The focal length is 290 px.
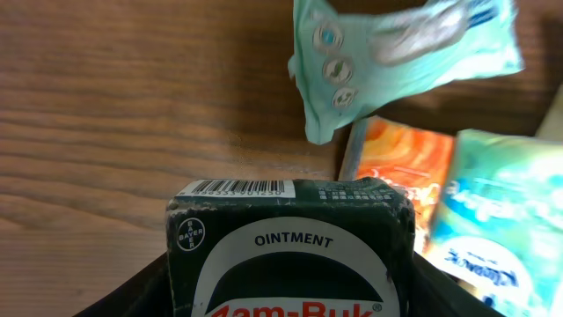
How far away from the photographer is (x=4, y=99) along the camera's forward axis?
16.7 cm

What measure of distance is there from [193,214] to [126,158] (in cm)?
13.3

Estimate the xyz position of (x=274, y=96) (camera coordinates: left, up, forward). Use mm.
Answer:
(6, 37, 169)

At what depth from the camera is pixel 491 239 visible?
0.131 m

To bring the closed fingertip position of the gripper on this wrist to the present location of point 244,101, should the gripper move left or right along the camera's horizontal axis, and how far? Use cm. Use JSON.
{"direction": "left", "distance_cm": 2.2}

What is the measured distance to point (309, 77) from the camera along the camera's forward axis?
5.44 inches

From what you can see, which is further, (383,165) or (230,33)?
(230,33)

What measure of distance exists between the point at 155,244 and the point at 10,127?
0.110m

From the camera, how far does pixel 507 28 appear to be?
0.132 m

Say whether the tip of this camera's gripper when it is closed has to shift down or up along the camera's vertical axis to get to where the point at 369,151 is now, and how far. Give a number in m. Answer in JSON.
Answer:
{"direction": "up", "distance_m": 0.037}

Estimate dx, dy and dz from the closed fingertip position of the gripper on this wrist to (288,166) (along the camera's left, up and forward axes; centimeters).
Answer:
(-0.4, 2.9, 7.9)

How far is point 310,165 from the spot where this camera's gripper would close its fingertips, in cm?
8.6

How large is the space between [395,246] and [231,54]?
141mm

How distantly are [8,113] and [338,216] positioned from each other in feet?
0.681

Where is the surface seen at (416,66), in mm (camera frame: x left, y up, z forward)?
(-61, 43, 131)

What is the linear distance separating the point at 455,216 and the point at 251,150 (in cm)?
11.4

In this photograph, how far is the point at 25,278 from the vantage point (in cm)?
18.0

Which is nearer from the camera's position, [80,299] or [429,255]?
[429,255]

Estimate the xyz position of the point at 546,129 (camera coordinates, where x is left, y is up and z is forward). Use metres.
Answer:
(-0.161, 0.018, 0.173)

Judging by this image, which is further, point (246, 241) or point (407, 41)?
point (407, 41)

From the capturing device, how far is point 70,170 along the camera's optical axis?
0.172 m

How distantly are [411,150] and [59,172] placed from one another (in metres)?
0.203

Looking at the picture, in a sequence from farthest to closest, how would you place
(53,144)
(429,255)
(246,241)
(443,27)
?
(53,144) > (429,255) > (443,27) > (246,241)

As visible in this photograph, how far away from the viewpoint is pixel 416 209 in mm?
147

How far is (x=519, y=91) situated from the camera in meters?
0.170

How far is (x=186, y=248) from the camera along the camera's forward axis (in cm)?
6.4

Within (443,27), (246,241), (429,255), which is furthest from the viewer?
(429,255)
